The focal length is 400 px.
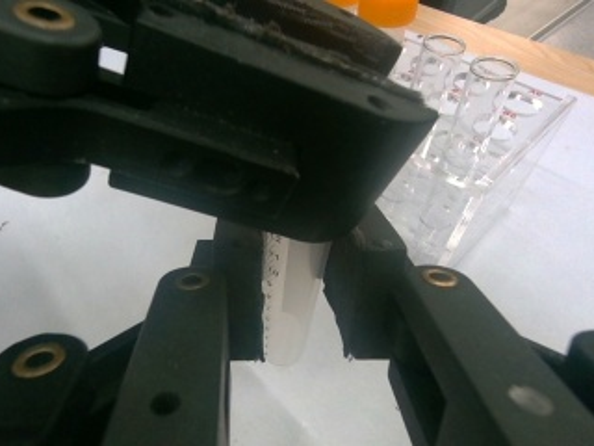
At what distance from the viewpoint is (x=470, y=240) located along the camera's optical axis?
225mm

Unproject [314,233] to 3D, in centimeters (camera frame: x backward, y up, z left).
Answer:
(-7.8, -0.2, -0.3)

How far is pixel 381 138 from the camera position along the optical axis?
7.1 centimetres

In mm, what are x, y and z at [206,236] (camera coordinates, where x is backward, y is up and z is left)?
(-224, -8, 51)

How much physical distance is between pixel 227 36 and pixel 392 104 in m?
0.031

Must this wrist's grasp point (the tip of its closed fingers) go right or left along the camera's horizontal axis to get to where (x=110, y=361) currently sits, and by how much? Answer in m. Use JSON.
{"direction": "left", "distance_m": 0.029}

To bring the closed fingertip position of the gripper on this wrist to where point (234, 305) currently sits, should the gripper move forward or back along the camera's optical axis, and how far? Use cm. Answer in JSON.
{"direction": "back", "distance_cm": 3.8}

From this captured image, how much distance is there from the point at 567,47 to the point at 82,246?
2105 millimetres

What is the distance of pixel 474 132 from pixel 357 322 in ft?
0.408

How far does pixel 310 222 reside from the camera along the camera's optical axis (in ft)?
0.249

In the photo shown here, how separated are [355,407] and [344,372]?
15mm

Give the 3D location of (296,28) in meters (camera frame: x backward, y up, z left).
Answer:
(-0.078, 0.037, 0.000)

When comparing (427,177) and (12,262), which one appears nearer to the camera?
(427,177)

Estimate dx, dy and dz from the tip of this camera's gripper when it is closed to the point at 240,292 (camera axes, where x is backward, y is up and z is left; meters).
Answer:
(0.038, -0.007, 0.010)

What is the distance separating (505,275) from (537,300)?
0.017 m

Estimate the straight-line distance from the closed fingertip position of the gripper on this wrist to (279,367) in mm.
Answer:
88

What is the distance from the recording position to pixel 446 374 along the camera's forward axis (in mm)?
59

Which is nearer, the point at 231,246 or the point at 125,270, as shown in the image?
the point at 231,246

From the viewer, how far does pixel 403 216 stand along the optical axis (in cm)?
20.0

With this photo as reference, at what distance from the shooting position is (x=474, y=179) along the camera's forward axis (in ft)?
0.520

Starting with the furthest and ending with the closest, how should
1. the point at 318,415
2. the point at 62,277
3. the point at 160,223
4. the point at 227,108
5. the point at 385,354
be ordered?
the point at 160,223 > the point at 62,277 > the point at 318,415 > the point at 385,354 > the point at 227,108

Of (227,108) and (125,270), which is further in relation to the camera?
(125,270)

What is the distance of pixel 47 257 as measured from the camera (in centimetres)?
21.1

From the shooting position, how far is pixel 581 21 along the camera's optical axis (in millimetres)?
1907

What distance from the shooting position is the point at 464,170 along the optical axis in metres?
0.163

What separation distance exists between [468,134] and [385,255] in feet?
0.390

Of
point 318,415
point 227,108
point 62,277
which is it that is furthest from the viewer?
point 62,277
